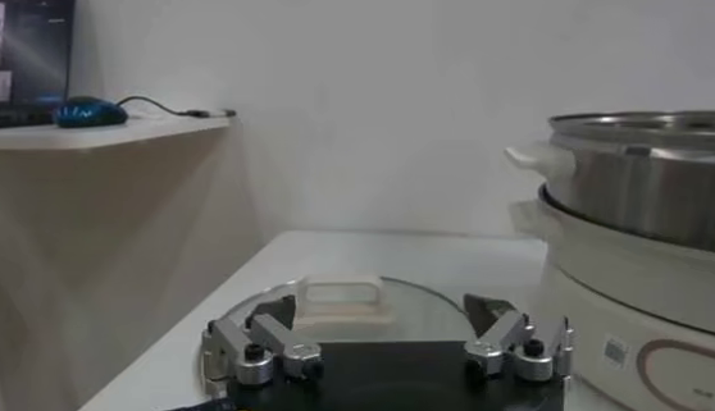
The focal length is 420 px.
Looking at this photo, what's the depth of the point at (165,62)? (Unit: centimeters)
Roughly 76 cm.

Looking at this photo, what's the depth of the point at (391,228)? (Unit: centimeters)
Roughly 76 cm.

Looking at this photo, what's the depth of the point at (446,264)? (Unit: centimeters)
Roughly 62 cm.

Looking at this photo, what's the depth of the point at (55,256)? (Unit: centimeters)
Roughly 90 cm.

